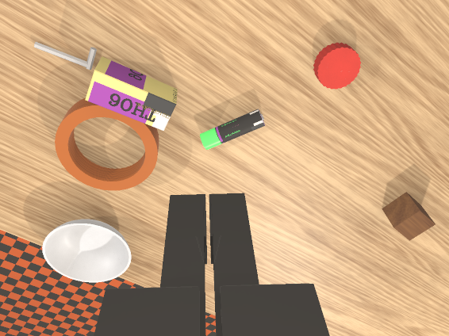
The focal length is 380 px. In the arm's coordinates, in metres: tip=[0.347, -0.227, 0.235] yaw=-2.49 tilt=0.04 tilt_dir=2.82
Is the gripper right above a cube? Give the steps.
Cube: at (408, 216)
Spot straight below the gripper: (195, 6)
Error right in the picture ~ 0.238 m
Error up in the picture ~ -0.226 m
Picture right, in the arm's axes = (cos(yaw), sin(yaw)) = (cos(-2.49), sin(-2.49)) = (-0.795, -0.606)
Picture up, in the arm's axes = (-sin(yaw), cos(yaw)) = (0.606, -0.795)
Move = error right * picture right + error up * picture up = 0.238 * (-0.795, -0.606) + (-0.226) * (0.606, -0.795) = (-0.326, 0.035) m
New position = tip + move = (0.347, -0.227) + (-0.326, 0.035) = (0.021, -0.192) m
Length of the move = sqrt((-0.326)**2 + 0.035**2) = 0.328 m
Lined up (within 0.02 m)? 0.328 >= 0.02, so no
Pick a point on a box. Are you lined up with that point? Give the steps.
Box: at (132, 93)
Spot straight below the gripper: (195, 6)
Error right in the picture ~ -0.059 m
Error up in the picture ~ -0.062 m
Picture right, in the arm's axes = (cos(yaw), sin(yaw)) = (cos(-2.49), sin(-2.49)) = (-0.795, -0.606)
Picture up, in the arm's axes = (-sin(yaw), cos(yaw)) = (0.606, -0.795)
Move = error right * picture right + error up * picture up = -0.059 * (-0.795, -0.606) + (-0.062) * (0.606, -0.795) = (0.009, 0.085) m
New position = tip + move = (0.347, -0.227) + (0.009, 0.085) = (0.356, -0.142) m
Length of the move = sqrt(0.009**2 + 0.085**2) = 0.085 m
Lined up (within 0.02 m)? 0.085 >= 0.02, so no
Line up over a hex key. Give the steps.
Hex key: at (69, 57)
Spot straight below the gripper: (195, 6)
Error right in the picture ~ -0.115 m
Error up in the picture ~ -0.038 m
Picture right, in the arm's axes = (cos(yaw), sin(yaw)) = (cos(-2.49), sin(-2.49)) = (-0.795, -0.606)
Picture up, in the arm's axes = (-sin(yaw), cos(yaw)) = (0.606, -0.795)
Move = error right * picture right + error up * picture up = -0.115 * (-0.795, -0.606) + (-0.038) * (0.606, -0.795) = (0.068, 0.100) m
New position = tip + move = (0.347, -0.227) + (0.068, 0.100) = (0.415, -0.127) m
Length of the move = sqrt(0.068**2 + 0.100**2) = 0.121 m
Lined up already (within 0.02 m)? 0.121 >= 0.02, so no
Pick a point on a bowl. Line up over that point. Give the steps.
Bowl: at (87, 250)
Spot straight below the gripper: (195, 6)
Error right in the picture ~ -0.151 m
Error up in the picture ~ -0.291 m
Picture right, in the arm's axes = (cos(yaw), sin(yaw)) = (cos(-2.49), sin(-2.49)) = (-0.795, -0.606)
Picture up, in the arm's axes = (-sin(yaw), cos(yaw)) = (0.606, -0.795)
Move = error right * picture right + error up * picture up = -0.151 * (-0.795, -0.606) + (-0.291) * (0.606, -0.795) = (-0.056, 0.323) m
New position = tip + move = (0.347, -0.227) + (-0.056, 0.323) = (0.291, 0.096) m
Length of the move = sqrt((-0.056)**2 + 0.323**2) = 0.328 m
Lined up already (within 0.02 m)? 0.328 >= 0.02, so no
